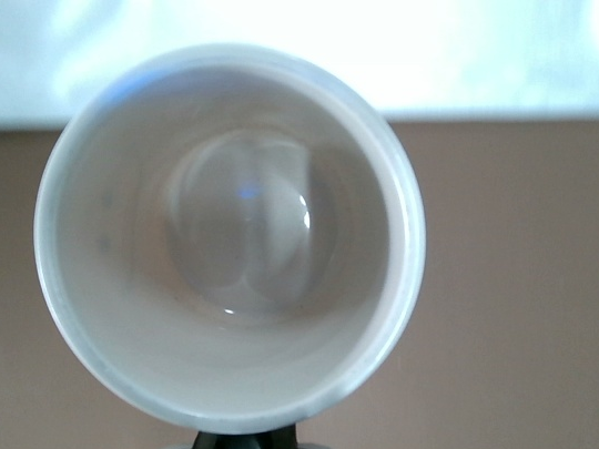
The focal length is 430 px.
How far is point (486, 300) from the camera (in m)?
0.272
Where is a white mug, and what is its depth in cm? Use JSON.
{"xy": [229, 237], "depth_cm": 19.2}
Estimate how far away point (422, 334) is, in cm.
27.0
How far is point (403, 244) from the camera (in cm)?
10.7
